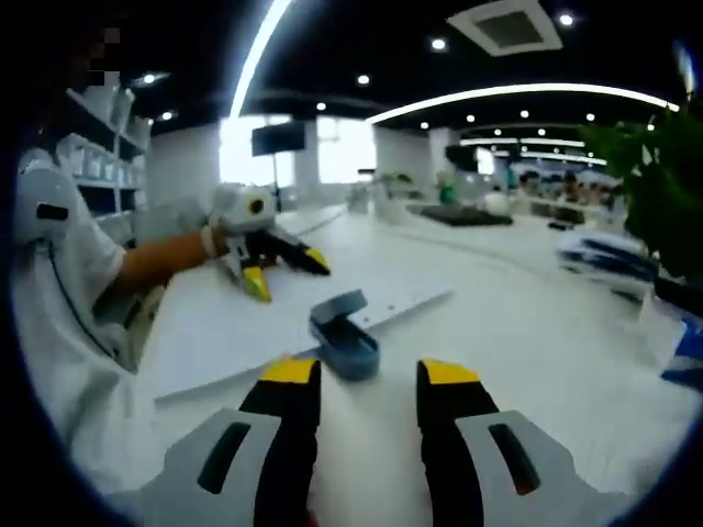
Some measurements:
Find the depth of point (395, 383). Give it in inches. 5.1 in.
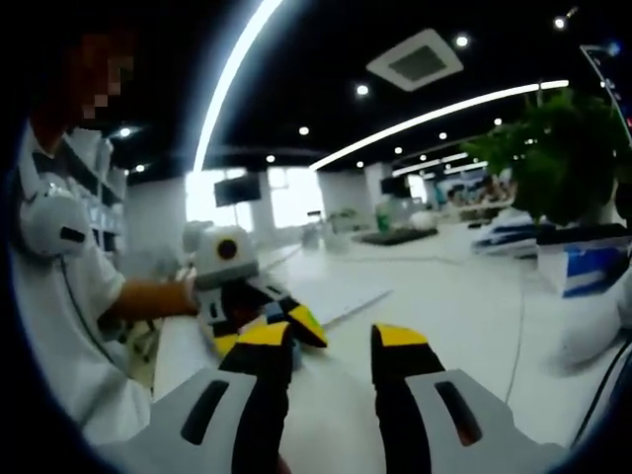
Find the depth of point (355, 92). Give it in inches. 111.6 in.
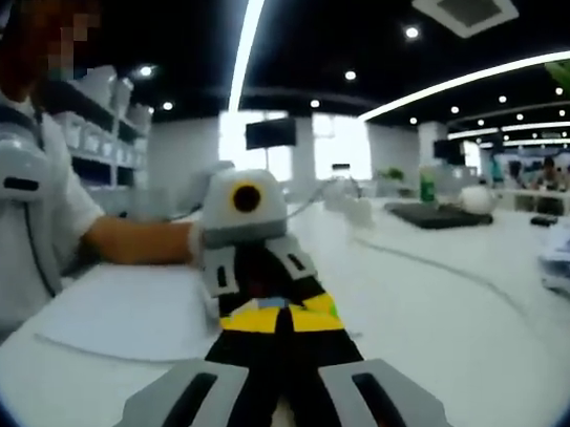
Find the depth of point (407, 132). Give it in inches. 196.5 in.
